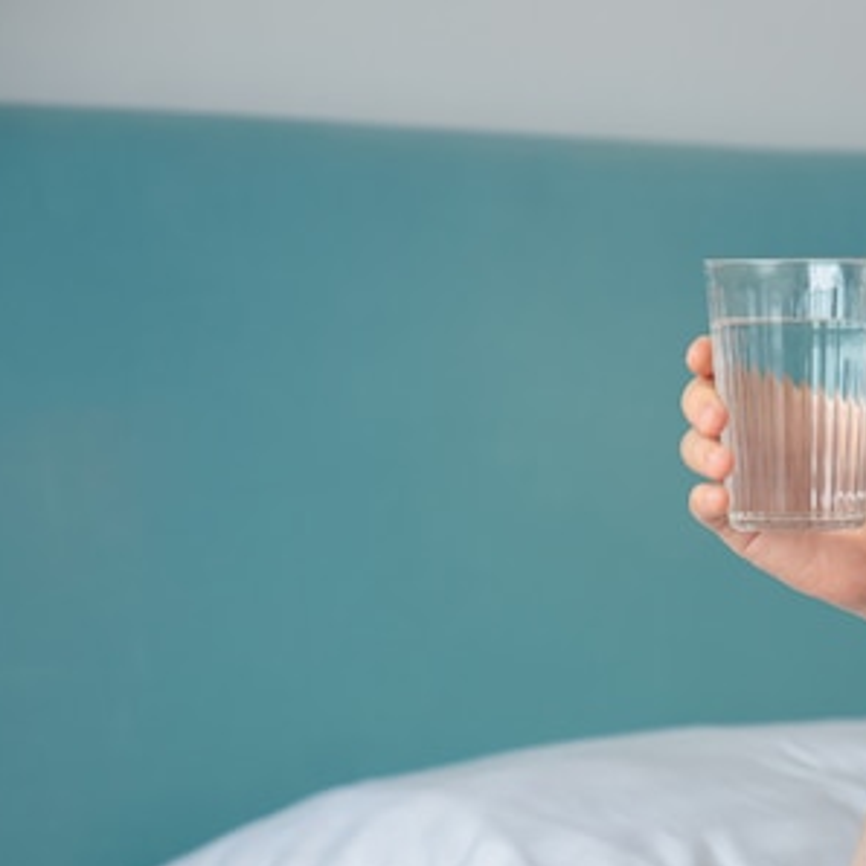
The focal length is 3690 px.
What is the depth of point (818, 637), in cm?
250.2
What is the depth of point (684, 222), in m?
2.43
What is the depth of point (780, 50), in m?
2.59
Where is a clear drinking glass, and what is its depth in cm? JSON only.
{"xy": [797, 385], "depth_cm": 160.4}
